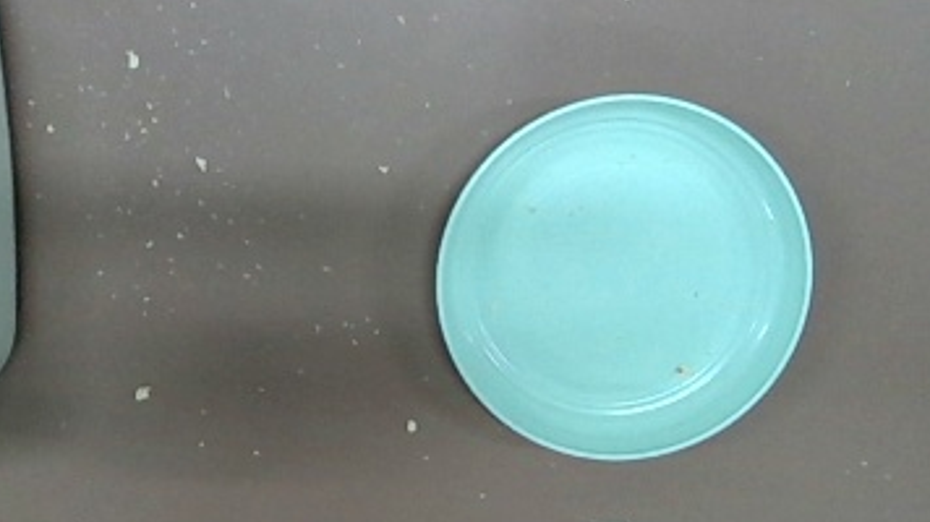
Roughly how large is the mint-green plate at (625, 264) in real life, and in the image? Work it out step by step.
Real size: about 19.8 cm
Edge pixels: (437, 276), (811, 276)
Size in pixels = 811 - 437 = 374 px
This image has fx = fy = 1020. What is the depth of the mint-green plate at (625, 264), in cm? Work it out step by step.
Depth = focal length * real size / size in pixels = 1020 * 19.8 / 374 = 54.0 cm
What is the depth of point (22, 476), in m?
0.572
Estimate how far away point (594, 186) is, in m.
0.541
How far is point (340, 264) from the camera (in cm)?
55.4
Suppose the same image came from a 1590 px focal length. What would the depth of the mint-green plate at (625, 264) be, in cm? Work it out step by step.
Depth = focal length * real size / size in pixels = 1590 * 19.8 / 374 = 84.2 cm
